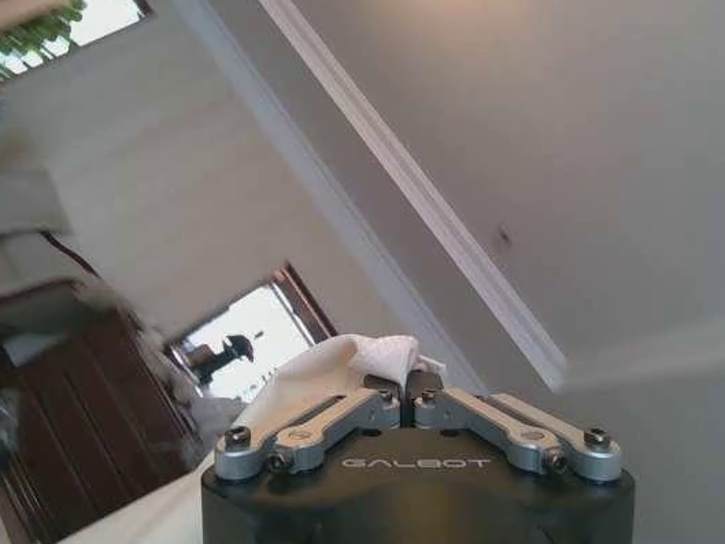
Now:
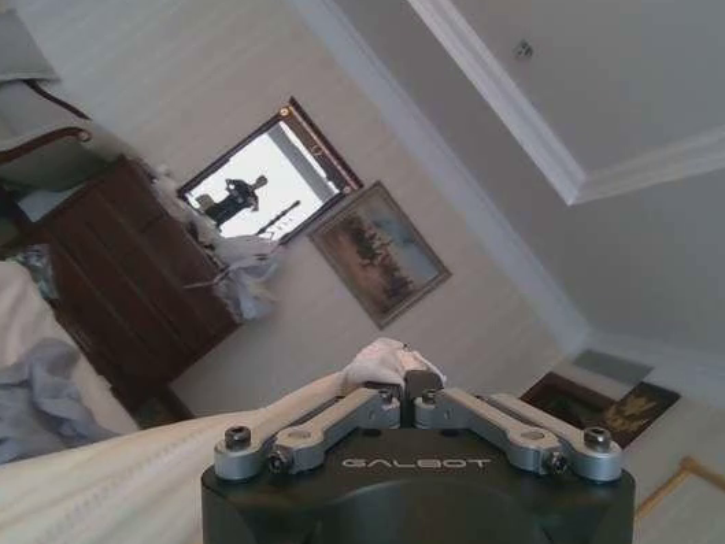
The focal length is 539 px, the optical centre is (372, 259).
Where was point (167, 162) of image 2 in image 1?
[157, 315]
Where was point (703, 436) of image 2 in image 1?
out of view
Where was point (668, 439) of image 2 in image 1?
out of view
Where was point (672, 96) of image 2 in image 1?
[638, 293]
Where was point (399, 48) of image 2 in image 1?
[391, 225]
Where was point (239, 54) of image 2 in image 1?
[243, 219]
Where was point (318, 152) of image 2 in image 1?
[307, 316]
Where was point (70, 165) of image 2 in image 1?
[62, 312]
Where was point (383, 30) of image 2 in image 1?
[377, 209]
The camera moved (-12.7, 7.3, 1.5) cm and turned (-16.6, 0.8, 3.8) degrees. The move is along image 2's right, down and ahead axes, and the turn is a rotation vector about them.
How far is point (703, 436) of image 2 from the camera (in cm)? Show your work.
Same point in image 1: out of view, so can't triangulate
Depth by eye ≈ 220.5 cm
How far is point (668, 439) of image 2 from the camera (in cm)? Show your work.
Same point in image 1: out of view, so can't triangulate
Depth by eye ≈ 233.8 cm
